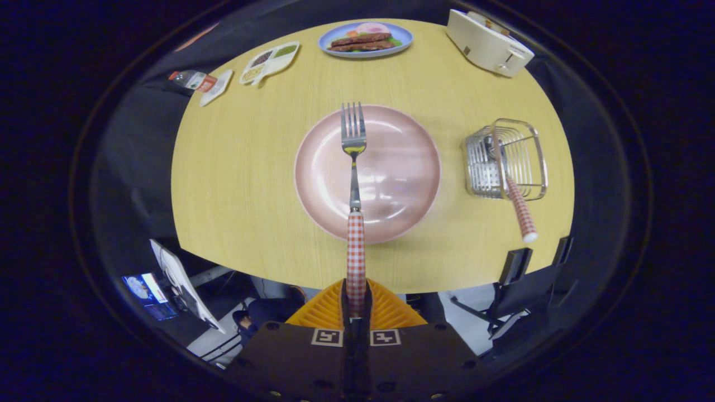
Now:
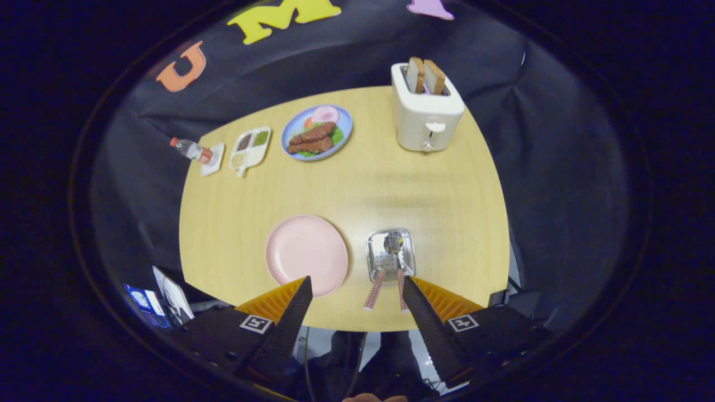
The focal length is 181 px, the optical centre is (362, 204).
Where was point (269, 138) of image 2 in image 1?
[298, 48]
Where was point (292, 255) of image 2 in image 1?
[343, 173]
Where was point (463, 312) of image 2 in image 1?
on the gripper
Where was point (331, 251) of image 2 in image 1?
[410, 162]
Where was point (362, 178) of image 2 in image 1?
[438, 80]
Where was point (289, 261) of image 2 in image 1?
[335, 184]
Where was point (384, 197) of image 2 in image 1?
[468, 102]
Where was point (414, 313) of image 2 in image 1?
on the gripper
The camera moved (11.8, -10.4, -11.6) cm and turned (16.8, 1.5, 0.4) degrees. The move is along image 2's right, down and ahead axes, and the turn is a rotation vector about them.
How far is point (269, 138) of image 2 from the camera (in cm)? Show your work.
Match in image 1: (298, 48)
Lens distortion: too large to triangulate
Depth by eye ≈ 44.9 cm
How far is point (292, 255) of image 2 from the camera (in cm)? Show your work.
Match in image 1: (343, 173)
Lens distortion: too large to triangulate
Depth by eye ≈ 35.4 cm
